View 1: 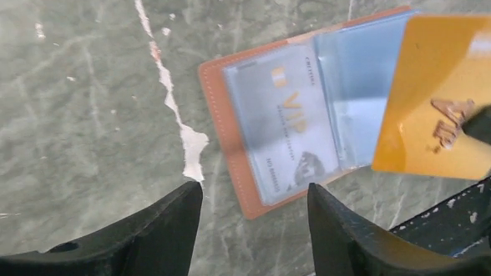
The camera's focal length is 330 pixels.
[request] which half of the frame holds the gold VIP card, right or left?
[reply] right
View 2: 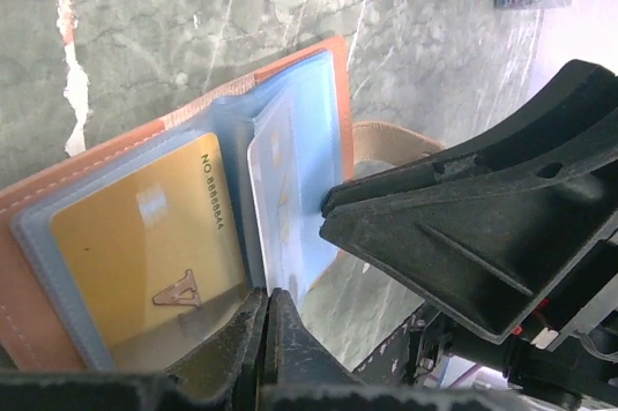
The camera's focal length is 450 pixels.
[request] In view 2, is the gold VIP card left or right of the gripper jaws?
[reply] left
